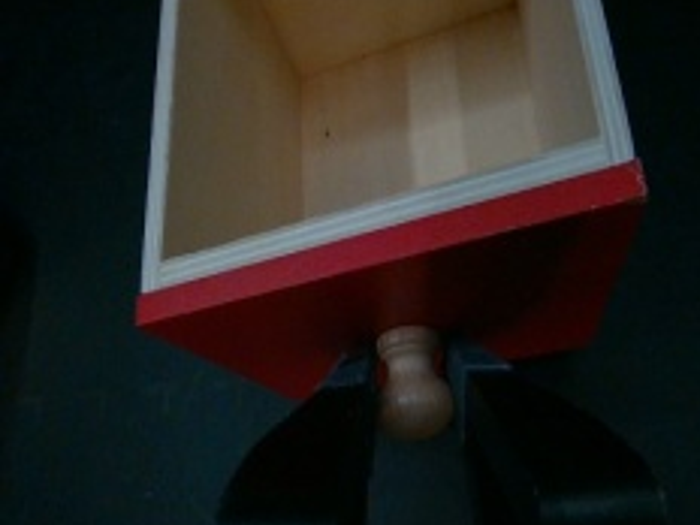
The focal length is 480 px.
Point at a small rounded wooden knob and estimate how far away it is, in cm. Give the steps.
Pixel: (411, 387)
Edges: (382, 384), (446, 381)
Size in the image = √((446 − 382)² + (384 − 381)²) = 64 px
Real size ≈ 1.7 cm
Distance = focal length × real size ÷ size in the image = 480 × 1.7 ÷ 64 = 12.8 cm
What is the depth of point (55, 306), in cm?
26.2
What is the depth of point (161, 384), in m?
0.230
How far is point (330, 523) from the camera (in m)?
0.071
